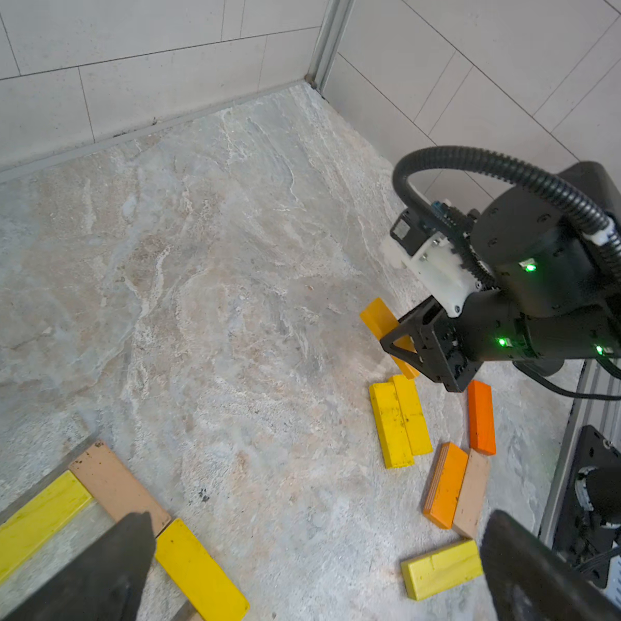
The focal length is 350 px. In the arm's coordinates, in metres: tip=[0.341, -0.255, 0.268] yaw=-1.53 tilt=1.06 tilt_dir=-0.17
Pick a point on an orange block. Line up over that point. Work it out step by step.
Orange block: at (482, 402)
Where the gripper would land: (217, 543)
Gap right in the image ≈ 0.320 m
Gap up in the image ≈ 0.151 m
Image right, in the arm's axes = (cos(yaw), sin(yaw)) = (cos(-1.53), sin(-1.53)) = (0.041, -0.999)
Image up, in the arm's axes = (-sin(yaw), cos(yaw)) = (0.999, 0.041)
Move = gap right × image right + gap up × image up = 0.320 × (0.041, -0.999) + 0.151 × (0.999, 0.041) = (0.164, -0.313) m
Goal = tip + move = (0.341, -0.255) + (0.164, -0.313) = (0.505, -0.568) m
Distance to move = √(0.164² + (-0.313)²) = 0.353 m
Already lined up (within 0.02 m)? 0.353 ≥ 0.02, so no
